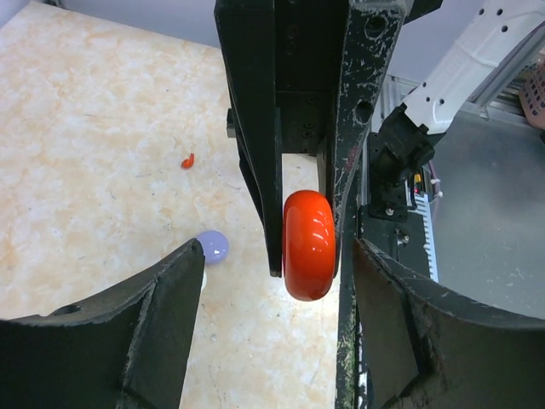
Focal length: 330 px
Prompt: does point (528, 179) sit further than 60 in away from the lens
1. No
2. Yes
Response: 1.

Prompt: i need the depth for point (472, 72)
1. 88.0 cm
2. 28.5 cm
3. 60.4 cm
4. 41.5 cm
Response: 4.

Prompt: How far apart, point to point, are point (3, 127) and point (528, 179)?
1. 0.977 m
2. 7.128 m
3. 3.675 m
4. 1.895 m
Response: 1.

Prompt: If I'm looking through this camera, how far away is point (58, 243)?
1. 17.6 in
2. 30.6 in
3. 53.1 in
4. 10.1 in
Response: 1.

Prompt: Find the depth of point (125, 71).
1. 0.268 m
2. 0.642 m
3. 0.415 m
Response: 2.

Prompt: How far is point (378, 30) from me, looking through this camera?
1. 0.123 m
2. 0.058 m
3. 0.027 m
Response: 1.

